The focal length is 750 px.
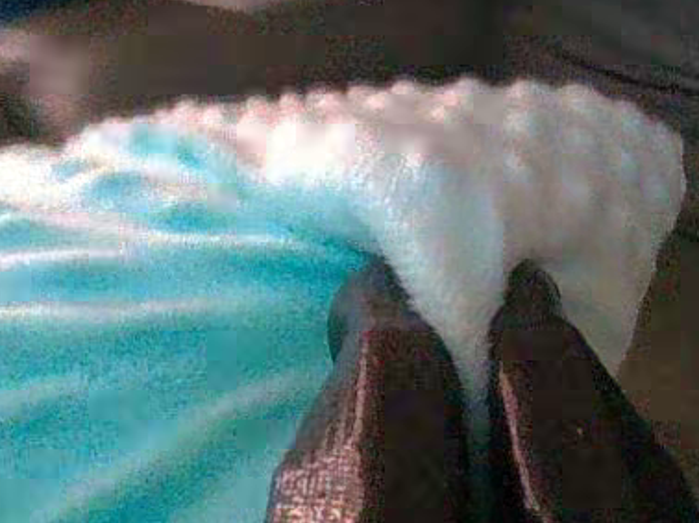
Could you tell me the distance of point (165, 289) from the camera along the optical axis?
0.114 meters

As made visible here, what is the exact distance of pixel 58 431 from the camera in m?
0.097

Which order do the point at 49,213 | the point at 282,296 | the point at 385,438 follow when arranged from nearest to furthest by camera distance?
the point at 385,438, the point at 282,296, the point at 49,213

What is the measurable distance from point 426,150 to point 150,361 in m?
0.046

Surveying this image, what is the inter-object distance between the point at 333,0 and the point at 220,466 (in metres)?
0.909

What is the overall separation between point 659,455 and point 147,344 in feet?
0.225

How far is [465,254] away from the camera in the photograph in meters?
0.083

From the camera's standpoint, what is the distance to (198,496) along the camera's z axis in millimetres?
90

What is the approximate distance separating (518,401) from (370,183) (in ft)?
0.121

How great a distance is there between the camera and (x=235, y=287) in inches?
4.41

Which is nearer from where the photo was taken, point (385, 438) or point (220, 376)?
point (385, 438)

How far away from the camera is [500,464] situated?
0.068 meters

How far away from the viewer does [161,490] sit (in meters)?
0.090

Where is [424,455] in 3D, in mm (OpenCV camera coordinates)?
(6, 16, 63)

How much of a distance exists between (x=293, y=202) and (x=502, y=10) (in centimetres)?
88.5

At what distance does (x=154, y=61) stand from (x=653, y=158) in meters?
0.758

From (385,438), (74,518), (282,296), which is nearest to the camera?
(385,438)

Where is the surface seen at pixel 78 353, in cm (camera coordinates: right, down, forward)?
(-3.6, 1.3, 10.6)

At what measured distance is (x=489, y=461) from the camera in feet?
0.231

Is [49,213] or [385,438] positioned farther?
[49,213]

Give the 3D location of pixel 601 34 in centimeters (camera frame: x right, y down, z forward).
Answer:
(27.8, -24.9, 81.6)

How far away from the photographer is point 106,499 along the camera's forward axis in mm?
89

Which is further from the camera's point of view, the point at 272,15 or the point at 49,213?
the point at 272,15
